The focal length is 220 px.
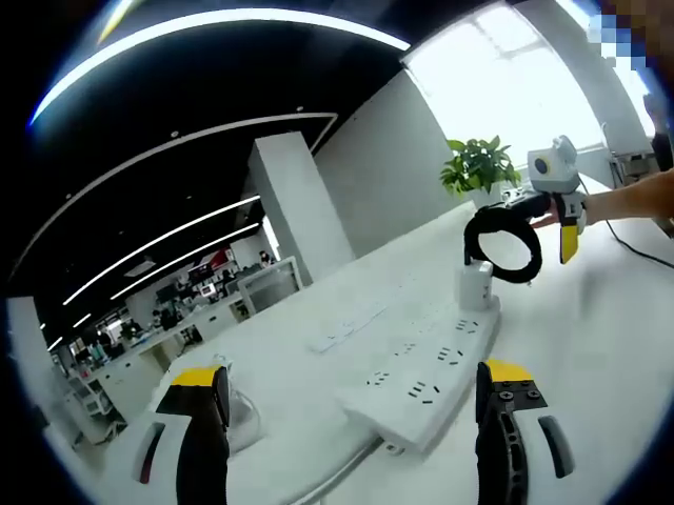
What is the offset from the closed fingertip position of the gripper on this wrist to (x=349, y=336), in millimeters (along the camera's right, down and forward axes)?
(5, 66, 232)

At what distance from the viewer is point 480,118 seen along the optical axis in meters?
1.57

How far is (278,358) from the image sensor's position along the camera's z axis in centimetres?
37.1

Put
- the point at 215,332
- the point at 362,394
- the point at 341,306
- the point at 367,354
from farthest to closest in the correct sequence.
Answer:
the point at 215,332, the point at 341,306, the point at 367,354, the point at 362,394

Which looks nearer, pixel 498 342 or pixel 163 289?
pixel 498 342

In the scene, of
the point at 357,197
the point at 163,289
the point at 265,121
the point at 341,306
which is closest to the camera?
the point at 341,306

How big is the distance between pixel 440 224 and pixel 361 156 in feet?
7.41

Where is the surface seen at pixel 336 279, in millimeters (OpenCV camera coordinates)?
(-43, 53, 846)

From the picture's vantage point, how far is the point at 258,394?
0.882ft

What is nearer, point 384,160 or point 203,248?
point 384,160

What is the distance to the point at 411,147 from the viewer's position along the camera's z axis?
89.97 inches

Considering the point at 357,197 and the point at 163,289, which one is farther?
the point at 163,289

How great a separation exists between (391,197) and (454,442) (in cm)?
294.4

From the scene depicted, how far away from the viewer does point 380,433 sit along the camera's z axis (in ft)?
0.44

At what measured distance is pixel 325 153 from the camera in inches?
132.98

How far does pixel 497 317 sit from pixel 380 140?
9.454 ft

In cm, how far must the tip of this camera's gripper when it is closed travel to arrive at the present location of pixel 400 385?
7.4

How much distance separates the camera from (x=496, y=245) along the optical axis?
43.8cm

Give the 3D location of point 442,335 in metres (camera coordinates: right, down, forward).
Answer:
(0.093, 0.068, 0.198)

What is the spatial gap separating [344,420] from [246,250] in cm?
498.0

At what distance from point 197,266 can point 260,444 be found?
5.33 metres

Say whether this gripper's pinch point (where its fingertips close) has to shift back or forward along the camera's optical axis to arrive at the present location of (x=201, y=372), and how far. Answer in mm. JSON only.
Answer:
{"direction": "back", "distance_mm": 42}

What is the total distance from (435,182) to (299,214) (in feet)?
5.50

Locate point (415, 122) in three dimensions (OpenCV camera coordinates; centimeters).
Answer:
(77.2, -163.1, 208.3)

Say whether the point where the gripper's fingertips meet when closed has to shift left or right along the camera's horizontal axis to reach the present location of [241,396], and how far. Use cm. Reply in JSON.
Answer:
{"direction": "left", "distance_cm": 13.2}

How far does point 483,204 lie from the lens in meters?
0.78

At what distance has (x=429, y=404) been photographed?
0.13 m
